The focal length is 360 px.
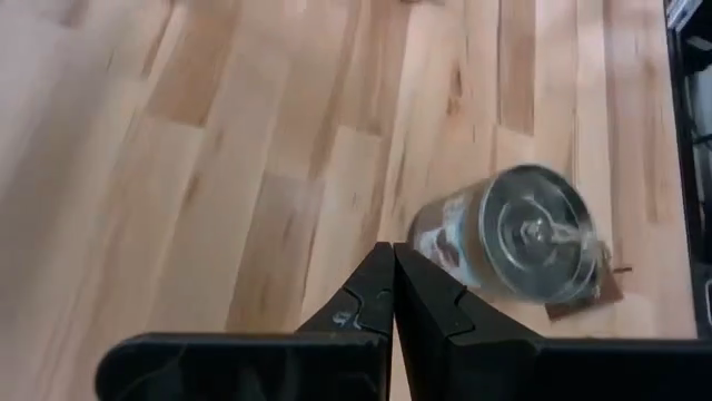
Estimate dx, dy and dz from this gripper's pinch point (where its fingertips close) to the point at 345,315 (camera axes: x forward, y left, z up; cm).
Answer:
(-4.6, 1.2, -0.1)

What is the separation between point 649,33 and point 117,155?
21.95 inches

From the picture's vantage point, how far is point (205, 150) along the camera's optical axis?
241 mm

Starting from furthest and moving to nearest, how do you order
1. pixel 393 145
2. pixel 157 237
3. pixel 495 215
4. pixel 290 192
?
1. pixel 393 145
2. pixel 290 192
3. pixel 157 237
4. pixel 495 215

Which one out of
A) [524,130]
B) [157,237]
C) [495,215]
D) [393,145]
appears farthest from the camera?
[524,130]

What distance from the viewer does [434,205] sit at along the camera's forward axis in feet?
0.818

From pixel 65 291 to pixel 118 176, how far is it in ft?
0.235

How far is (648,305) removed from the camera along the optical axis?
1.062 ft

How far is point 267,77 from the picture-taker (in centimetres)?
26.6

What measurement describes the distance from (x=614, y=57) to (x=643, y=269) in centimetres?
22.9

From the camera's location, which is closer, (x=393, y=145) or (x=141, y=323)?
(x=141, y=323)

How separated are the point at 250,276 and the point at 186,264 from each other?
0.040 meters

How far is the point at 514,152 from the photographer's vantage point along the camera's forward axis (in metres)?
0.318

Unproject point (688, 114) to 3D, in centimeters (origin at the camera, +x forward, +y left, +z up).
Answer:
(39.9, -36.9, 10.0)

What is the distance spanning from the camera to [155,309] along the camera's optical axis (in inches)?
8.36

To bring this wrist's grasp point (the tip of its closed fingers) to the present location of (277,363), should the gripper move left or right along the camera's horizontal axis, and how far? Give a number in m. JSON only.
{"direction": "left", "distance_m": 0.018}

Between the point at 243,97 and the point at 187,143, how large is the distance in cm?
5.1

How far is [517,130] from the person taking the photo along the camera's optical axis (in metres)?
0.324

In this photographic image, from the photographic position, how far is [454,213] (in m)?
0.212

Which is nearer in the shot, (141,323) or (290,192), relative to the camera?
(141,323)

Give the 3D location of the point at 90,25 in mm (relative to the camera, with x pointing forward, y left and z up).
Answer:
(238, 179, 119)

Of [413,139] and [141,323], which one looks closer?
[141,323]

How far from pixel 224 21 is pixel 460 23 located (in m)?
0.208

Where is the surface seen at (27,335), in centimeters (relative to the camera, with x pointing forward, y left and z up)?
(19.3, 17.9, -7.1)

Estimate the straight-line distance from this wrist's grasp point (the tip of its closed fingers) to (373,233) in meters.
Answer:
0.153

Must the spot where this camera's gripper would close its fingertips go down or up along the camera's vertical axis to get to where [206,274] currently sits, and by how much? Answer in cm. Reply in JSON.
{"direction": "down", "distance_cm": 2.5}

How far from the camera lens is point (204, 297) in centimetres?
22.1
